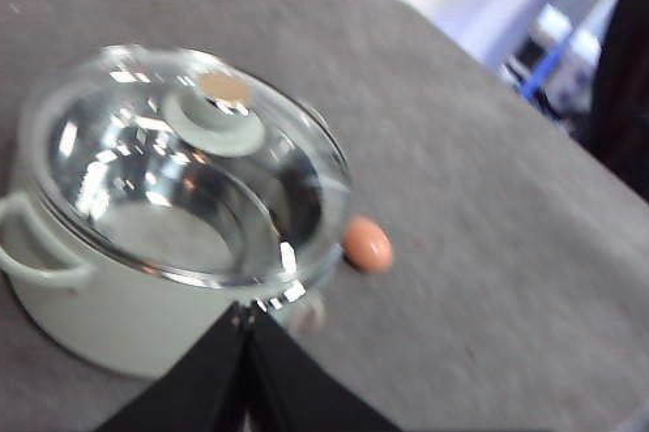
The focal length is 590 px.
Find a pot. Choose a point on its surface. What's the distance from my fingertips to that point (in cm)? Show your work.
Where the fingertips would meet: pixel (244, 321), depth: about 13.3 cm
Pot: pixel (178, 191), depth: about 52.8 cm
Ahead = object depth - fingertip depth = 52.8 - 13.3 = 39.5 cm
Right of the fingertips: about -5.9 cm
Down from the fingertips: about -3.6 cm
Distance = sqrt(ahead^2 + right^2 + down^2) = sqrt(39.5^2 + (-5.9)^2 + (-3.6)^2) = 40.1 cm
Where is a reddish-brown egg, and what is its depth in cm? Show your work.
Position in the image: (367, 246)
Opposite edges: (368, 219), (368, 270)
Span in the image = 270 - 219 = 51 px
True span: about 5.1 cm
Depth = focal length * true span / span in the image = 590 * 5.1 / 51 = 59.0 cm
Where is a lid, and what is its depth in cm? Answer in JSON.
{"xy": [173, 161], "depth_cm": 50.6}
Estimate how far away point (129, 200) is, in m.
0.515
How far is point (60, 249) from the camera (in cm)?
34.6
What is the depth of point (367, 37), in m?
0.973
